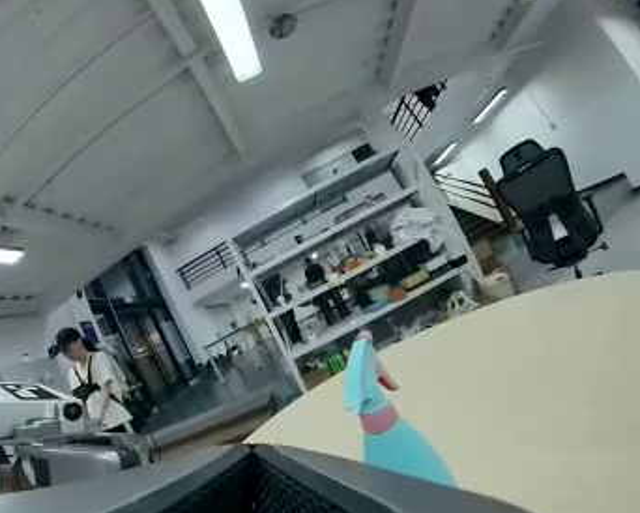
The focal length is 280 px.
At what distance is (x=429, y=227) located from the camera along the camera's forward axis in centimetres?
263.7

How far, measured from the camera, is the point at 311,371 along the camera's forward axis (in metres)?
2.513

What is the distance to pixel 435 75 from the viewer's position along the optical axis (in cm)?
348.7

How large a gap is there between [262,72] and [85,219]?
7.804ft

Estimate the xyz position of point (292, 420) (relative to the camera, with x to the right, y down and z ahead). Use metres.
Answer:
(-0.056, 0.418, 0.650)

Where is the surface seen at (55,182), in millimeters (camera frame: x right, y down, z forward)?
(-2207, -748, 1777)

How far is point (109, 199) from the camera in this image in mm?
2466

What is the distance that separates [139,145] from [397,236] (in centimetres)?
251.4

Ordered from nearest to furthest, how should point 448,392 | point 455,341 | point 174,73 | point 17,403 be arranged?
point 17,403 → point 448,392 → point 455,341 → point 174,73

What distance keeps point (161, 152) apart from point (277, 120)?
134.7 cm

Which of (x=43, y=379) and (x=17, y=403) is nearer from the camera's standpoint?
(x=17, y=403)

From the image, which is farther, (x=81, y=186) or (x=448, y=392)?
(x=81, y=186)

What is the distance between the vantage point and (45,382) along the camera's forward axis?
7.033 feet

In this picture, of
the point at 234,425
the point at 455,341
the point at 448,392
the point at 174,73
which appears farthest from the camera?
the point at 234,425

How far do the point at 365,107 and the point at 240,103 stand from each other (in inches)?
61.65

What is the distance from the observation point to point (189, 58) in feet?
5.150

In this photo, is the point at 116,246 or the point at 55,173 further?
the point at 116,246

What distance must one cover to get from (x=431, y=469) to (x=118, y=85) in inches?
95.64

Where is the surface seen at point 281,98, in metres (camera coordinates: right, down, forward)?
(-0.336, -1.644, 2.799)

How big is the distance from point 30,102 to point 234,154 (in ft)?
7.233

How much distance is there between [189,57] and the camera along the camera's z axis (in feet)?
5.147

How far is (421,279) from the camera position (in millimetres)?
2639

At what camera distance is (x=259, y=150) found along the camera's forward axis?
126.45 inches
